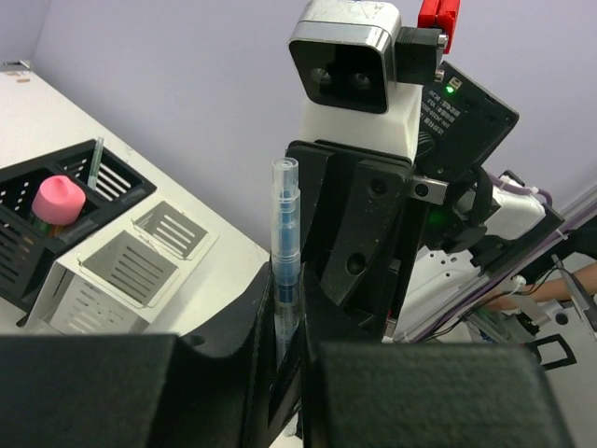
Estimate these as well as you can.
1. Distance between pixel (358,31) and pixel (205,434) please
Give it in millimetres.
The distance of pixel (358,31) from pixel (205,434) is about 137 mm.
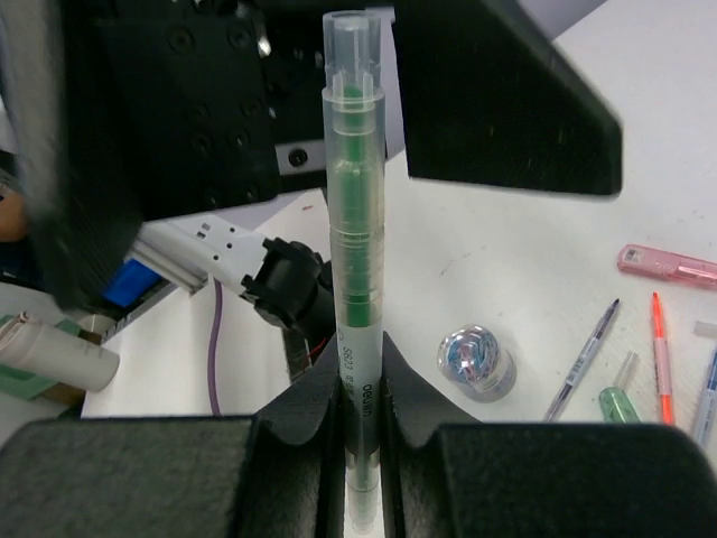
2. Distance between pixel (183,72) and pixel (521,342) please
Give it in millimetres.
The distance of pixel (183,72) from pixel (521,342) is about 390 mm.
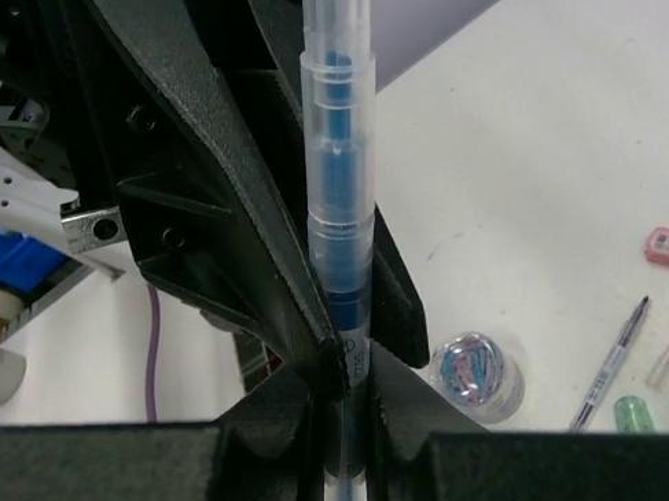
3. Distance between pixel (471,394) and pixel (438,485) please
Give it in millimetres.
The distance of pixel (471,394) from pixel (438,485) is about 377 mm.
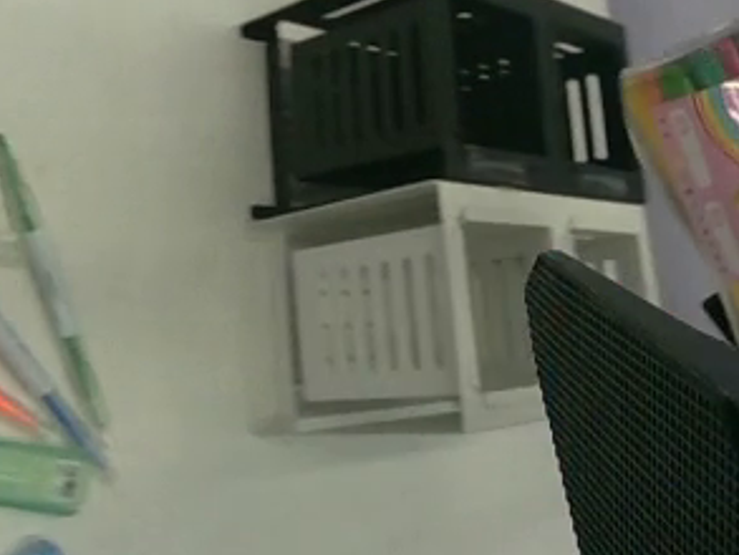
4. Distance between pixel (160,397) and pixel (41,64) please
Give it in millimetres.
The distance of pixel (160,397) from pixel (41,64) is about 164 mm.
